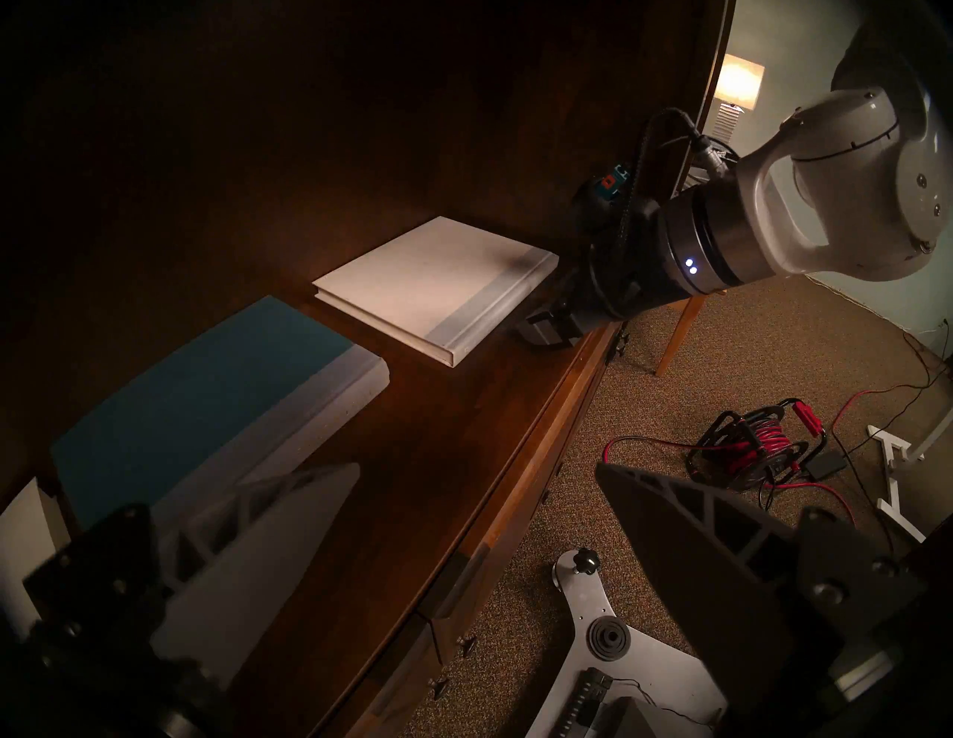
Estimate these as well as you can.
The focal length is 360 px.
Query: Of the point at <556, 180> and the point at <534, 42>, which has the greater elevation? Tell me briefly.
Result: It's the point at <534, 42>.
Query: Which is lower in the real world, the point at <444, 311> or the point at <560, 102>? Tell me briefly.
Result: The point at <444, 311> is lower.
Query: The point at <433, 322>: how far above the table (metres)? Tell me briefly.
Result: It's 0.019 metres up.
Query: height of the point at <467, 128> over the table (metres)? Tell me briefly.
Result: Its height is 0.141 metres.
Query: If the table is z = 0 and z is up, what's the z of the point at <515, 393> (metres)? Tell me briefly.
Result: Its height is 0.000 metres.
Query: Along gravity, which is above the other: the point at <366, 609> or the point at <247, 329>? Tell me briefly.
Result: It's the point at <247, 329>.
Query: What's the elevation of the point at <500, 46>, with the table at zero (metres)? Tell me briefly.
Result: Its height is 0.244 metres.
